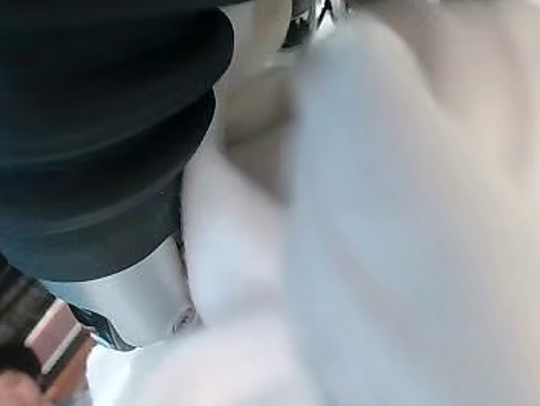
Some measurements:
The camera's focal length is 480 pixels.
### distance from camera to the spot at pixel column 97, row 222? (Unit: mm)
Estimated at 70 millimetres.

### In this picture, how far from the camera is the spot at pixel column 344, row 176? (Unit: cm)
About 8.8 centimetres.

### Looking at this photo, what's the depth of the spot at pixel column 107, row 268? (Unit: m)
Its depth is about 0.076 metres.

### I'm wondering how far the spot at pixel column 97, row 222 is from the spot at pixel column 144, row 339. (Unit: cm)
The distance is about 2.9 centimetres.

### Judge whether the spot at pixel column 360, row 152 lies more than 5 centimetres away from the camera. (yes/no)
yes

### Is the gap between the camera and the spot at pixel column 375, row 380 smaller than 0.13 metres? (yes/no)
yes

